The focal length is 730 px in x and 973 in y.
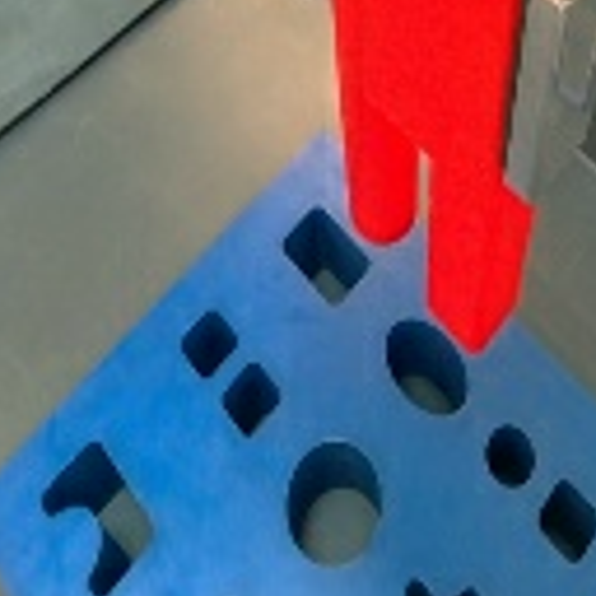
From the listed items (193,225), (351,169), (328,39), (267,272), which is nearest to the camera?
(351,169)

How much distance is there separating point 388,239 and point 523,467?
191 mm

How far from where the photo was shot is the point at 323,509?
0.38 m

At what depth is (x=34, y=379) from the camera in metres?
0.43

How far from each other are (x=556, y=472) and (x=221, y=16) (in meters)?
0.34

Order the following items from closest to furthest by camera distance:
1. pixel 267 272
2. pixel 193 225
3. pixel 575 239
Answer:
1. pixel 267 272
2. pixel 575 239
3. pixel 193 225

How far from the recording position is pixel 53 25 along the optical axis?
1.683 ft

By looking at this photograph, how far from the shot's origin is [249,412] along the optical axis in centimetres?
38.6

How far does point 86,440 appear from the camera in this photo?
0.36 m

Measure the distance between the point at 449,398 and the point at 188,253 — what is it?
172mm

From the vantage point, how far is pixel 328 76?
499mm

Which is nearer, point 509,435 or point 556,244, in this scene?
point 509,435

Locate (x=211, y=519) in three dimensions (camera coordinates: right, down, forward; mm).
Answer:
(-37, 73, 340)

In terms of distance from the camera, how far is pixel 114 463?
0.36 m

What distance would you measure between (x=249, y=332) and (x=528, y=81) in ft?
0.90

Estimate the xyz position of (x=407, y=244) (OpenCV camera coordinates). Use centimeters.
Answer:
(5.8, -2.1, 38.1)

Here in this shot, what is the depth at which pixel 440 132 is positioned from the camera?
13.7 centimetres

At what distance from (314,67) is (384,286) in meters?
0.18

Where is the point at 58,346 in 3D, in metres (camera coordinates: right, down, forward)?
(-0.136, 0.020, 0.441)

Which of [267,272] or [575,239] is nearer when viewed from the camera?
[267,272]

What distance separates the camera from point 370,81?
149mm

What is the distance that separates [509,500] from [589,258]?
0.496ft

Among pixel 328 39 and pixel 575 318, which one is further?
pixel 328 39
